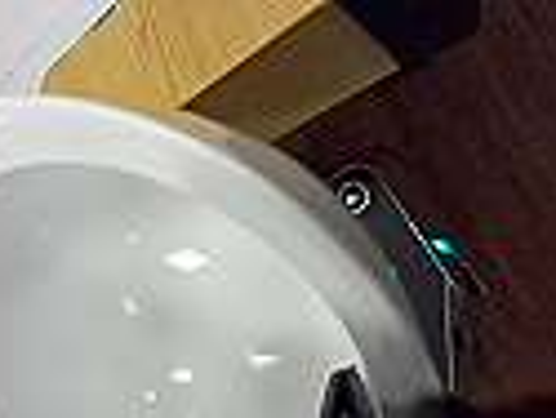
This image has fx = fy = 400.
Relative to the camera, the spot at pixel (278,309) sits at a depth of 165 millimeters.
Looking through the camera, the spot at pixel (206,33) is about 190 millimeters away.
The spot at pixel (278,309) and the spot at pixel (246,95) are 118 millimeters apart.
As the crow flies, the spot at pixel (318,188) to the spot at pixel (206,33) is 102 millimeters.
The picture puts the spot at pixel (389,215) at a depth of 649 millimeters.
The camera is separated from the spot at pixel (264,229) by 120 millimeters.
